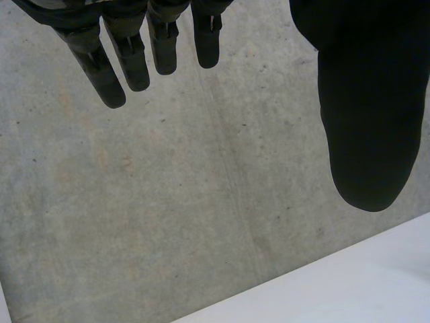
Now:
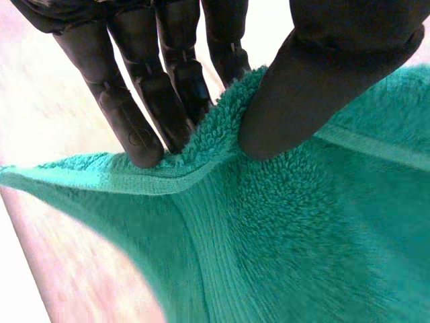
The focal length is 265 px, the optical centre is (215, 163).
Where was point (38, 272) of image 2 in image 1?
out of view
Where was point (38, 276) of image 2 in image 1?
out of view
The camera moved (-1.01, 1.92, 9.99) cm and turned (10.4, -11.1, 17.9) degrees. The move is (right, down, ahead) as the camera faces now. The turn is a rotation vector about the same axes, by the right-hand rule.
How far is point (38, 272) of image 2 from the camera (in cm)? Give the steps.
Same point in image 1: out of view, so can't triangulate
Depth by eye ~ 56.7 cm
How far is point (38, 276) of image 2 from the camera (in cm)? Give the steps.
Same point in image 1: out of view, so can't triangulate
Depth by eye ~ 56.4 cm
